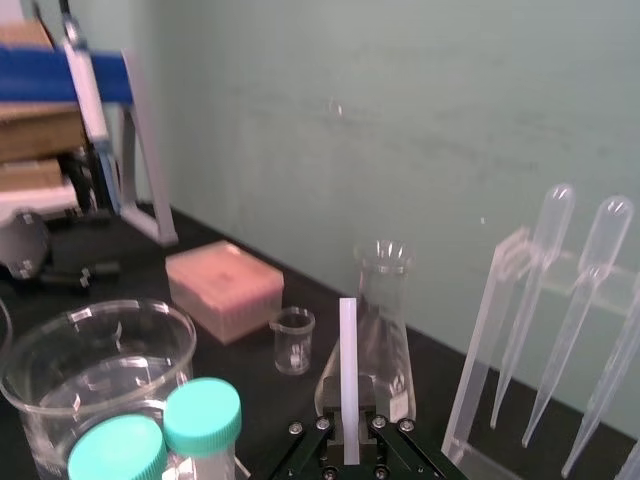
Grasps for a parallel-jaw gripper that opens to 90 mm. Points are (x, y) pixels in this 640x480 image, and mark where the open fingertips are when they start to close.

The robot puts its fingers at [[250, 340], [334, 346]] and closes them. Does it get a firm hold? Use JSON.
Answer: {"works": true}

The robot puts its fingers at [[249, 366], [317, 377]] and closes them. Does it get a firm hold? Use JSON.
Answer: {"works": false, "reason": "misses"}

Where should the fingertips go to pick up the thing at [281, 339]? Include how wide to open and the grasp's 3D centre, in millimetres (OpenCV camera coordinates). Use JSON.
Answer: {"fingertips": [[260, 343], [323, 344]], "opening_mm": 62, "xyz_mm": [-32, 96, 388]}

